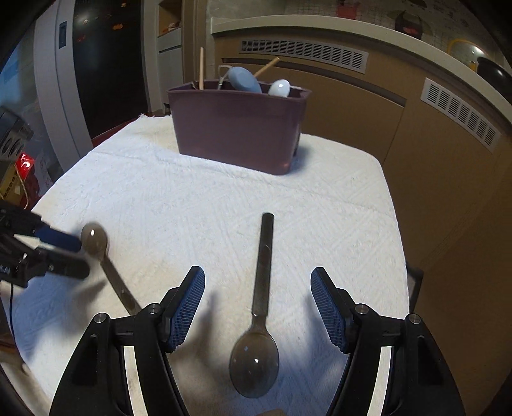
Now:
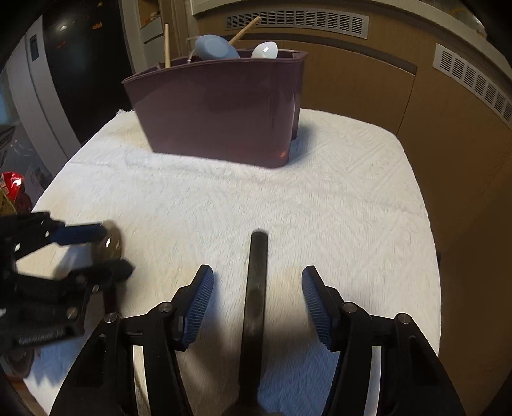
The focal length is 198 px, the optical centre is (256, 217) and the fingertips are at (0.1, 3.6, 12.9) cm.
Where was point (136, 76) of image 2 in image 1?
[176, 90]
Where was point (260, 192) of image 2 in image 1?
[268, 189]
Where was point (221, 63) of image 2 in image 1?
[249, 94]
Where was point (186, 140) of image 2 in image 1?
[213, 147]
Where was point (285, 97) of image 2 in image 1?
[292, 124]
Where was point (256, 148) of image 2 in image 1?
[267, 159]
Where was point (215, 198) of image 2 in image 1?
[235, 191]
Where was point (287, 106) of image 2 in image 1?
[292, 131]
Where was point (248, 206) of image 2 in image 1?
[260, 198]
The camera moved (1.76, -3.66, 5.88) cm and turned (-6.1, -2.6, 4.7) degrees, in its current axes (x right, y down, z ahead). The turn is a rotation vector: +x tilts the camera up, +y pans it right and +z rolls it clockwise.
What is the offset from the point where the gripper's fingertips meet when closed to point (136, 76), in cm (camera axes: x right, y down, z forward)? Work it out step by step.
Same point in image 1: (176, 90)
Lens distortion: too large to triangulate
Depth by eye ≈ 12.9 cm
Right of the camera ≈ -11.7 cm
Down from the camera ≈ -13.7 cm
From the fingertips = (right, down, depth) − fingertips = (-11.7, -13.7, 12.9) − (0.1, 3.6, 12.9) = (-11.8, -17.3, 0.0) cm
Would the fingertips close on that exact spot? no
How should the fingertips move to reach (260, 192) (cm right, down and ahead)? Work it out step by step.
Same point in image 1: (268, 189)
Lens distortion: small
Corrected for the turn = (268, 189) rotated by (6.1, 2.6, -4.7) degrees = (274, 166)
Parallax in y = 166 − 192 = -26 px
Pixels from centre = 166 − 217 = -51 px
Depth = (focal length × move down − pixels from centre × move ahead) ÷ parallax = (198 × (-3.66) − (-51) × 5.88) ÷ (-26) = (-724.68 − (-299.88)) ÷ (-26) = -424.8 ÷ (-26) = 16.3 cm
Right of the camera = (x − centre x) × depth ÷ focal length = (260 − 256) × 16.3 ÷ 198 = 0.3 cm
Down from the camera = (y − centre y) × depth ÷ focal length = (192 − 217) × 16.3 ÷ 198 = -2.1 cm
From the fingertips = (right, down, depth) − fingertips = (0.3, -2.1, 16.3) − (0.1, 3.6, 12.9) = (0.2, -5.7, 3.4) cm
Would the fingertips close on that exact spot? no
